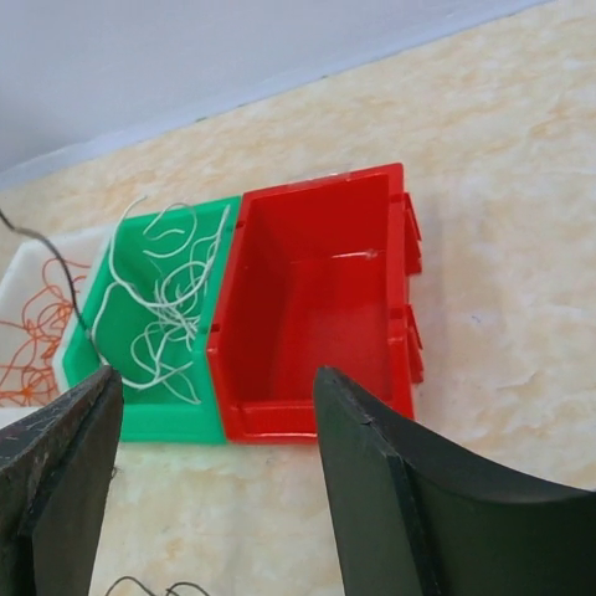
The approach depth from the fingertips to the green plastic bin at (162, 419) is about 3.8 in.
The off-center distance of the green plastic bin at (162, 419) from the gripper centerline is 1.8 in to the left.
